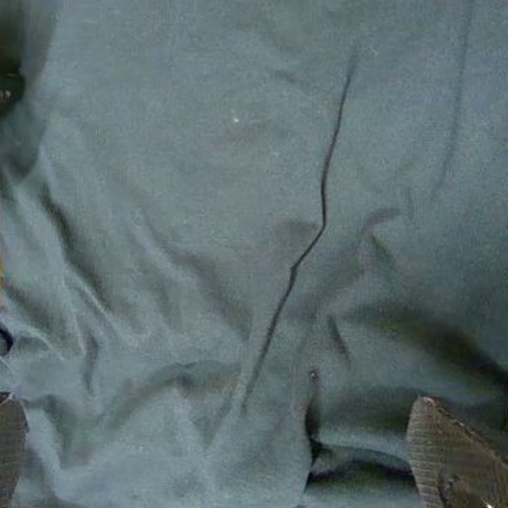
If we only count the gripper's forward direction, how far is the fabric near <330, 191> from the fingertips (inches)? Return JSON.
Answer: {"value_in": 7.2}
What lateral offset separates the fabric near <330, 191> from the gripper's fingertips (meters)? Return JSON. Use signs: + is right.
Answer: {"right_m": 0.065}
